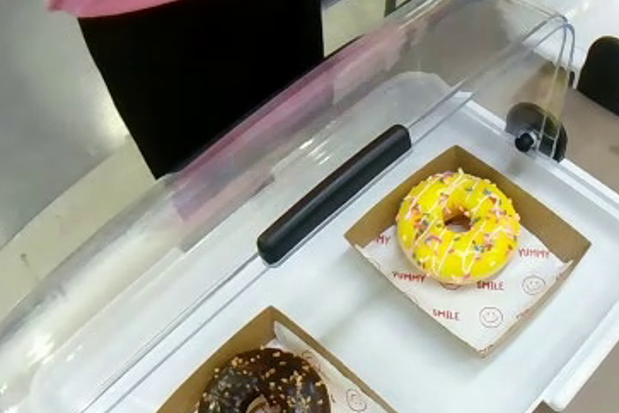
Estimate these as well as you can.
**Question:** Measure the width of the yellow donut from the image. Give it in centimeters.
**Answer:** 9.2

**Question:** What's the range from the camera to the yellow donut (centimeters)?
**Answer:** 45.0

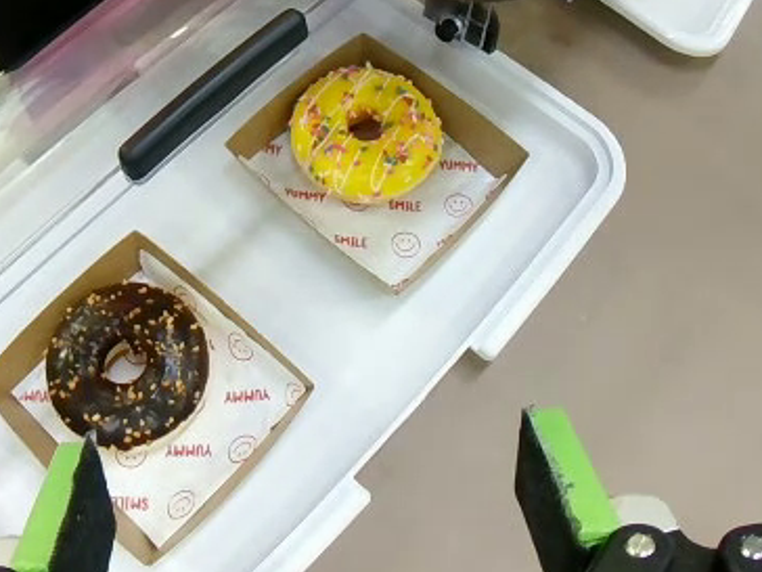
**Question:** What's the range from the camera to the paper sheet at x=162, y=480 (centimeters)?
**Answer:** 39.6

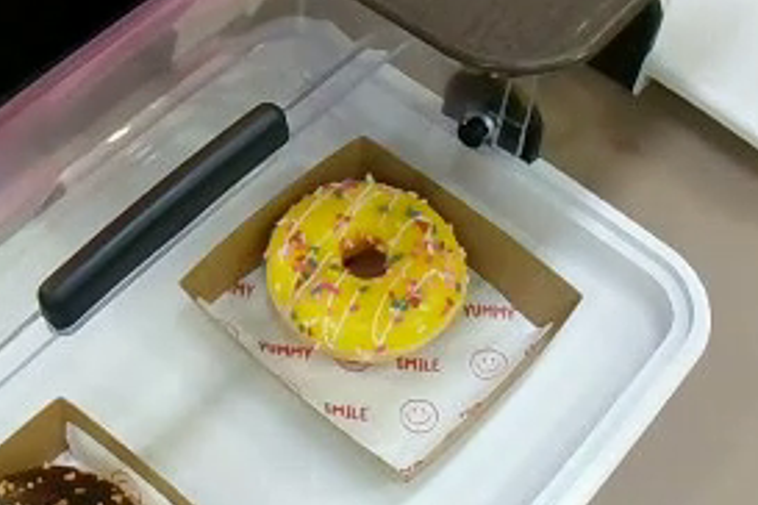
**Question:** What's the range from the camera to the yellow donut (centimeters)?
**Answer:** 46.8

